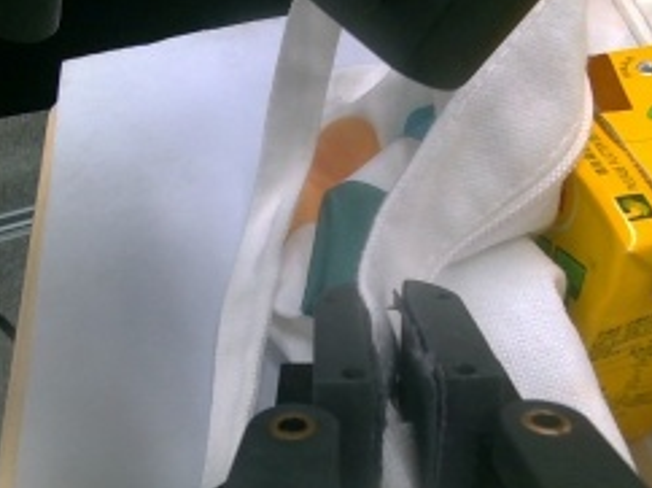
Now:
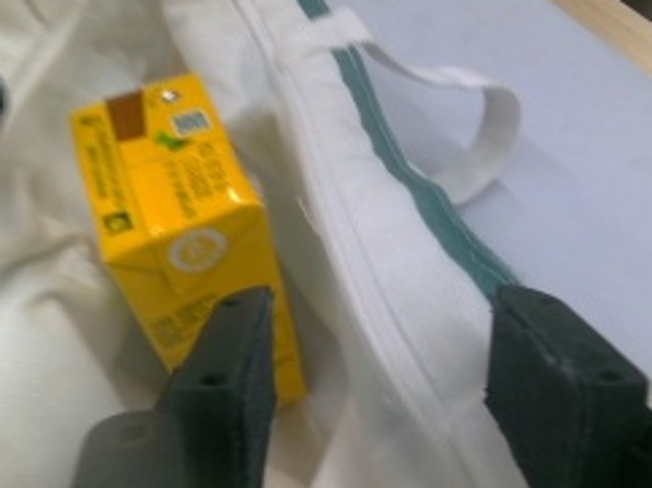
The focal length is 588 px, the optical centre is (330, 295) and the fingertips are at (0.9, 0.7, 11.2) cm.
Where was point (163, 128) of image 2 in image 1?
out of view
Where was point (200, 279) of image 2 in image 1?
out of view
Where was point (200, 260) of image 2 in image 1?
out of view
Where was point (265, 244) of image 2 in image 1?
out of view
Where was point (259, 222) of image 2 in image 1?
out of view
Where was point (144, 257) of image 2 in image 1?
out of view
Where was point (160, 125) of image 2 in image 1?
[649, 98]
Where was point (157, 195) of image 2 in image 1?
out of view
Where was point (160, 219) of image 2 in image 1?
out of view
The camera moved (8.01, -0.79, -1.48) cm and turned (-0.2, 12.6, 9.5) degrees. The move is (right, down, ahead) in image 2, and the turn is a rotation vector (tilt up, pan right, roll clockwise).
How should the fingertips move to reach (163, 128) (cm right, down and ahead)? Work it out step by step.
Same point in image 1: out of view, so can't triangulate
Depth by eye ≈ 15.8 cm
Right of the camera = (x - centre x) · depth / focal length = (163 - 330) · 15.8 / 588 = -4.5 cm
Down from the camera = (y - centre y) · depth / focal length = (128 - 295) · 15.8 / 588 = -4.5 cm
From the fingertips = (right, down, depth) - fingertips = (-4.5, -4.5, 15.8) - (0.9, 0.7, 11.2) = (-5.4, -5.2, 4.6) cm
Is that point where the fingertips would close? no
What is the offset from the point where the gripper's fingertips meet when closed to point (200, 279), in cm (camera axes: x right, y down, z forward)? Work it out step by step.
Same point in image 1: out of view, so can't triangulate
Depth by eye ≈ 15.1 cm
Right of the camera = (x - centre x) · depth / focal length = (200 - 330) · 15.1 / 588 = -3.3 cm
Down from the camera = (y - centre y) · depth / focal length = (279 - 295) · 15.1 / 588 = -0.4 cm
From the fingertips = (right, down, depth) - fingertips = (-3.3, -0.4, 15.1) - (0.9, 0.7, 11.2) = (-4.2, -1.1, 3.9) cm
Is that point where the fingertips would close? no
